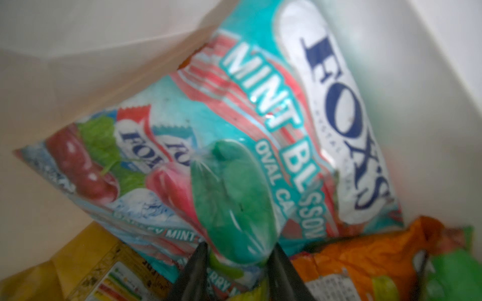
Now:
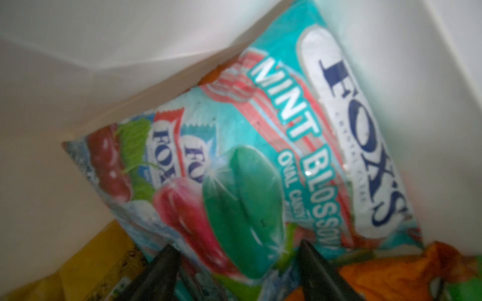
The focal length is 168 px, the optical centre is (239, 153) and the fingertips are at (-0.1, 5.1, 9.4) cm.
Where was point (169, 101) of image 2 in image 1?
[134, 96]
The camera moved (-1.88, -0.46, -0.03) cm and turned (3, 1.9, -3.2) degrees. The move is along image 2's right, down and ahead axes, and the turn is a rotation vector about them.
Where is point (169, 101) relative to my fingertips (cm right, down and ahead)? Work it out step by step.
In image 1: (134, 96)
Lens distortion: small
With the camera's turn undone = (134, 96) rotated by (-3, -1.9, 3.2) degrees = (131, 99)
Parallax in x = 131 − 169 = -38 px
Pixels from centre = 131 − 239 = -108 px
Depth = (focal length × move right − pixels from centre × move ahead) / parallax = (168 × (-1.88) − (-108) × (-0.03)) / (-38) = (-315.84 − 3.24) / (-38) = -319.08 / (-38) = 8.4 cm
Right of the camera ≈ -3.5 cm
Down from the camera ≈ -2.4 cm
From the fingertips = (right, down, depth) − fingertips = (-3.5, -2.4, 8.4) − (-0.1, 5.1, 9.4) = (-3.4, -7.5, -1.0) cm
Between the fingers? no
